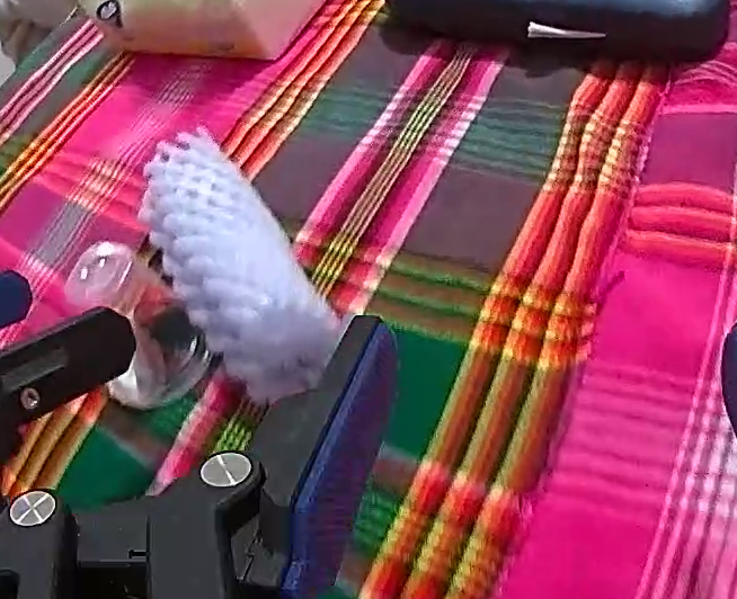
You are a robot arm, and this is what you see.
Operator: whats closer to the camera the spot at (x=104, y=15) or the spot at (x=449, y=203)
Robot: the spot at (x=449, y=203)
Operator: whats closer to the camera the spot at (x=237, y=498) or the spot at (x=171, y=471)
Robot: the spot at (x=237, y=498)
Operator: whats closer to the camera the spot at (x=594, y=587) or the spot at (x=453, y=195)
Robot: the spot at (x=594, y=587)
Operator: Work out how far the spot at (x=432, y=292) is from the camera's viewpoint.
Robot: 20.7 cm or so.
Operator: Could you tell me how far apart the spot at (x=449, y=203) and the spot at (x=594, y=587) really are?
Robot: Estimated: 12.9 cm.
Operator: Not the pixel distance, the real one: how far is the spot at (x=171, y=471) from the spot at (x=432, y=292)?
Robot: Estimated: 9.8 cm.
